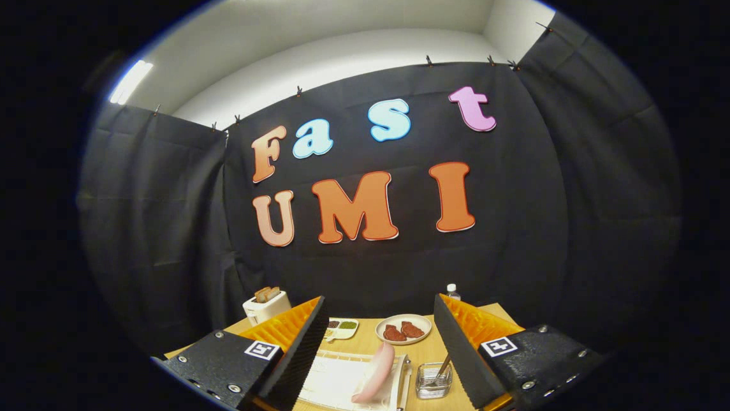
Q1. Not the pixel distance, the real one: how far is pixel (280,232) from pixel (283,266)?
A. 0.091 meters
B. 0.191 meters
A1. B

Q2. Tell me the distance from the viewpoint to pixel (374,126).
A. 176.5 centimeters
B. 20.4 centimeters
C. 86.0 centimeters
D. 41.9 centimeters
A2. C

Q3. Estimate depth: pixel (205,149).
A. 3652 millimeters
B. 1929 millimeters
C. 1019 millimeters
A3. C

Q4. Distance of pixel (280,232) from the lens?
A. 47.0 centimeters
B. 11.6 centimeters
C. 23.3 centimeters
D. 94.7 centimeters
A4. D

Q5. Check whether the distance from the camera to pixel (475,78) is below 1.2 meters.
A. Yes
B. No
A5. A

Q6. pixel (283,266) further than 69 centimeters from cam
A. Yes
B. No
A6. A

